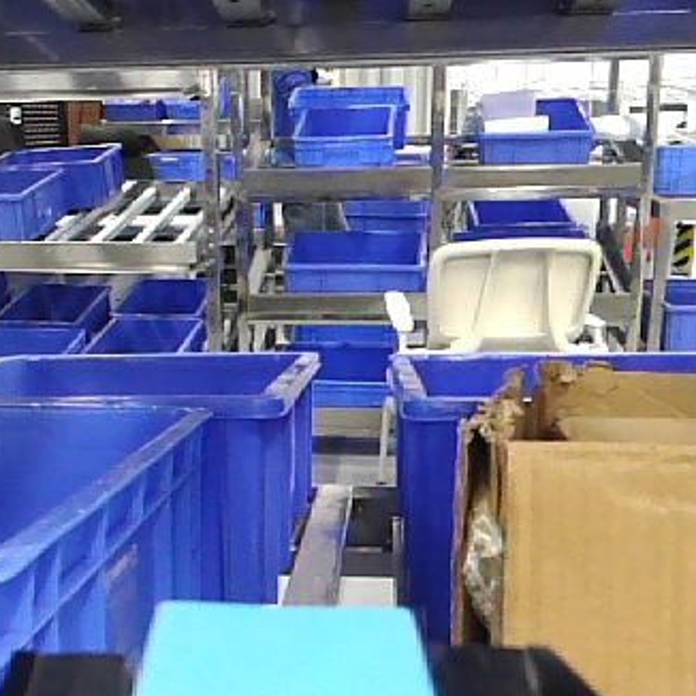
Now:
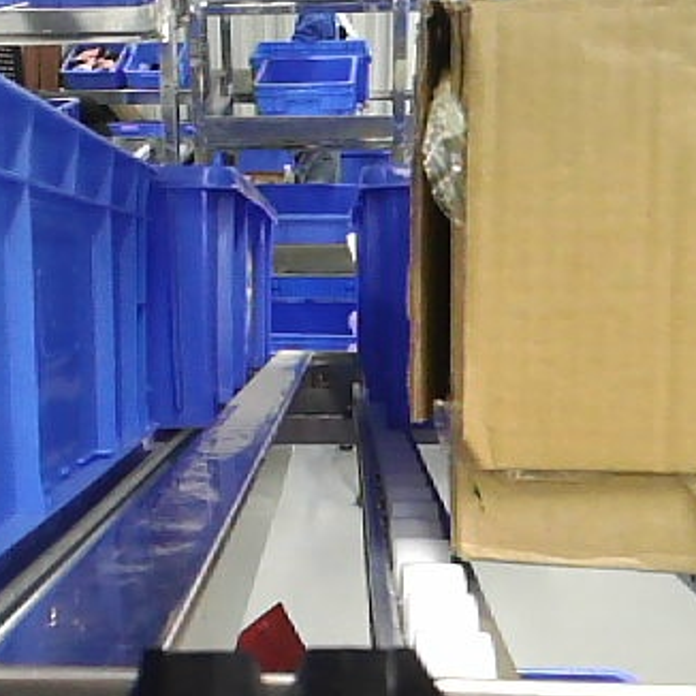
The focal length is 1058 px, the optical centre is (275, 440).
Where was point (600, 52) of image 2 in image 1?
[628, 501]
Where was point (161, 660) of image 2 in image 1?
on the gripper
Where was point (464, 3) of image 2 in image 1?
[503, 443]
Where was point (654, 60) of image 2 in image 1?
[677, 512]
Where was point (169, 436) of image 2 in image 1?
hidden
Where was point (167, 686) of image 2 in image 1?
on the gripper
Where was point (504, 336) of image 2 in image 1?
out of view
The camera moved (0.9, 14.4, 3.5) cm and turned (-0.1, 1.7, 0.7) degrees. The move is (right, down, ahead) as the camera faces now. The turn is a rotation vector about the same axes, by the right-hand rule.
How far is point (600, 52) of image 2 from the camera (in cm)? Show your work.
In image 1: (628, 501)
Lens distortion: small
Without the rotation = (628, 501) rotated by (0.1, -1.7, -0.7) degrees = (594, 494)
Disparity in y = 494 - 52 = 442 px
Pixels from centre = 494 - 440 = 54 px
Depth = (focal length * move down - pixels from centre * move ahead) / disparity = (1058 * 14.4 - 54 * 3.5) / 442 = (15235.2 - 189) / 442 = 15046.2 / 442 = 34.0 cm
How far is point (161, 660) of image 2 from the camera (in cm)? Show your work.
In image 1: it moves with the camera, so can't triangulate
Depth by eye ~ 11.2 cm
